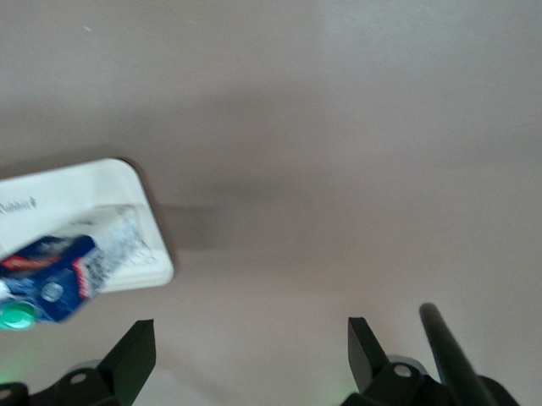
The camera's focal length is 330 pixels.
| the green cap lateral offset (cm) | left: 23.9 |
